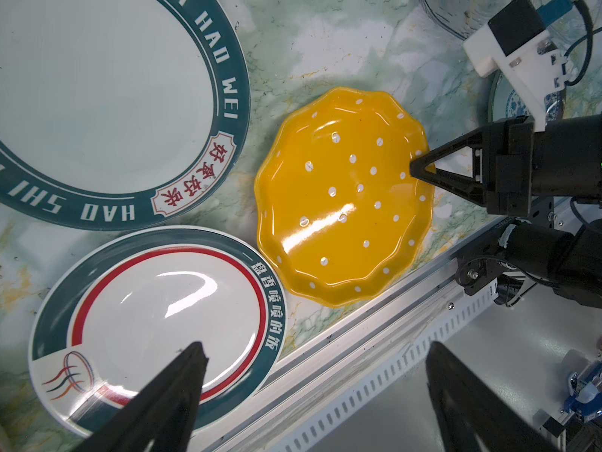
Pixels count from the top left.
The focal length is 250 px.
How far into the scene is the spot at (369,240), counting from the camera, in metres? Answer in JSON.
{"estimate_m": 0.278}
How much distance lies between the spot at (166,246) and the yellow scalloped dotted plate near (344,196), point to point, in metres? Answer in JSON.
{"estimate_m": 0.165}
From this vantage point, how far off is the spot at (448,209), in metres? Answer in JSON.
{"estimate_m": 0.315}
What's the z-distance of the yellow scalloped dotted plate near (344,196) from the camera, in metres? Answer in JSON.
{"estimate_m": 0.255}
distance from camera to the spot at (166,246), in metres? Answer in JSON.
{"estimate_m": 0.206}
